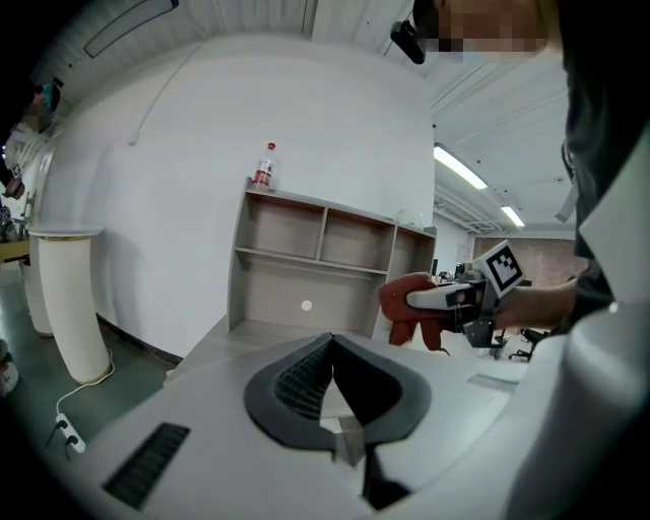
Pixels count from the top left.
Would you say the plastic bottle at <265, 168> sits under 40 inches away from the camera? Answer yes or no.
Yes.
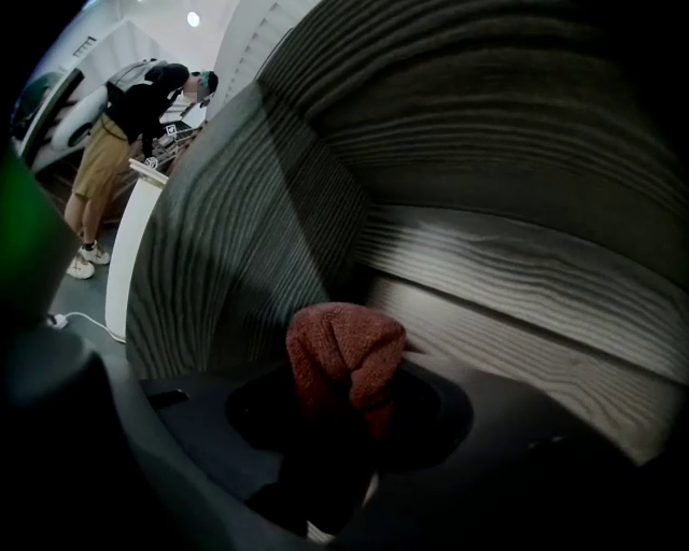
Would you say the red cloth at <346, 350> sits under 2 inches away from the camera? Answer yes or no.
No.
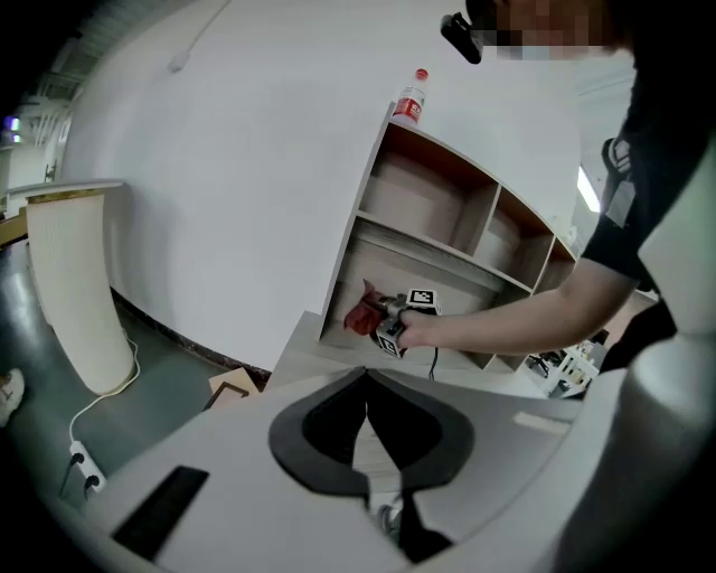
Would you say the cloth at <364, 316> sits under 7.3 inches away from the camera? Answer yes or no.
No.
